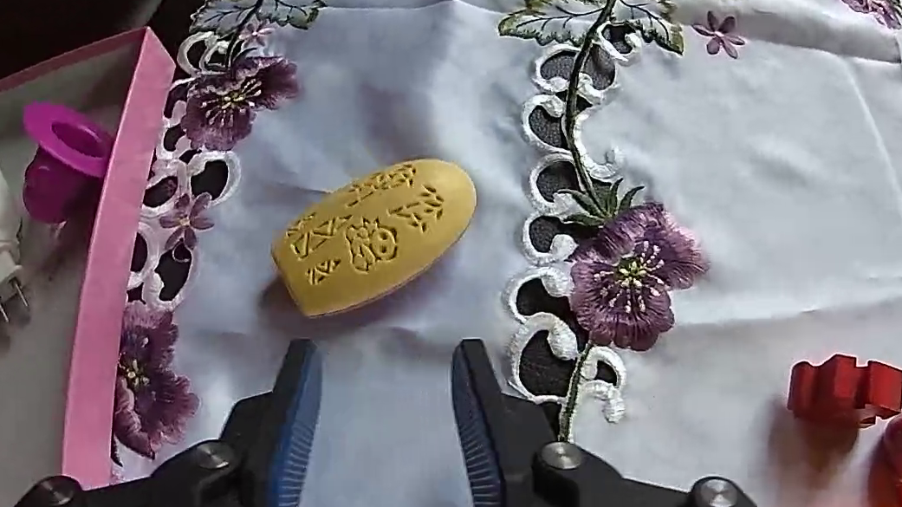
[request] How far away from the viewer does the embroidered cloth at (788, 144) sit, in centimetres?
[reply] The distance between the lens and the embroidered cloth at (788, 144) is 19.1 centimetres.
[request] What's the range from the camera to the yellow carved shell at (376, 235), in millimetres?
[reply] Seen from the camera, the yellow carved shell at (376, 235) lies at a depth of 172 millimetres.
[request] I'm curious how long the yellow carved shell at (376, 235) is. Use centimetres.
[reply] The estimated length of the yellow carved shell at (376, 235) is 7.2 centimetres.
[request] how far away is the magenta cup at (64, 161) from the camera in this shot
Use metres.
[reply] Relative to the camera, the magenta cup at (64, 161) sits at a depth of 0.188 metres.
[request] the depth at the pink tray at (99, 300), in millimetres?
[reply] The pink tray at (99, 300) has a depth from the camera of 176 millimetres.
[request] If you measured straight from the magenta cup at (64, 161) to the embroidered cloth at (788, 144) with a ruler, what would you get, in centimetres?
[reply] The 3D distance between the magenta cup at (64, 161) and the embroidered cloth at (788, 144) comes to 31.4 centimetres.
